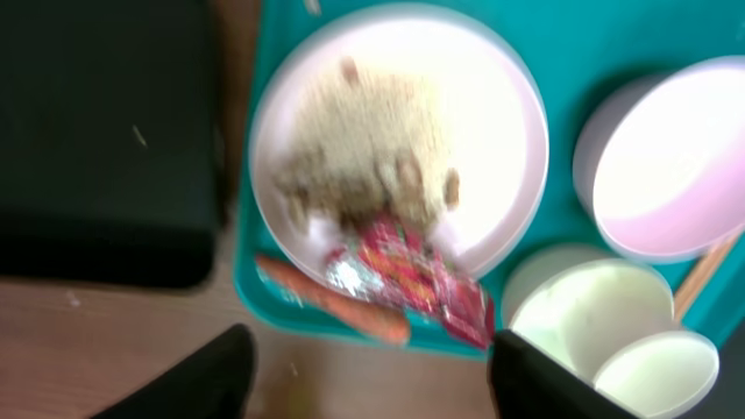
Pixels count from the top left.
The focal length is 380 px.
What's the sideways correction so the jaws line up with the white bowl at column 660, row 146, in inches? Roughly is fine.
Right 8 in.

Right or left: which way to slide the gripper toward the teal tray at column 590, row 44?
Right.

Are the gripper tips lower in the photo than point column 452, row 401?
No.

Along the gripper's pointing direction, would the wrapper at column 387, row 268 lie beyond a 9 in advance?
No.

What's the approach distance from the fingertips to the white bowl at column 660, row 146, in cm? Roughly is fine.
Roughly 18 cm.

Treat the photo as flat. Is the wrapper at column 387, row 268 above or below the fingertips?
Above.

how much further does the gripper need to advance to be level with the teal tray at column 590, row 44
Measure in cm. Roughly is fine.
Roughly 18 cm.

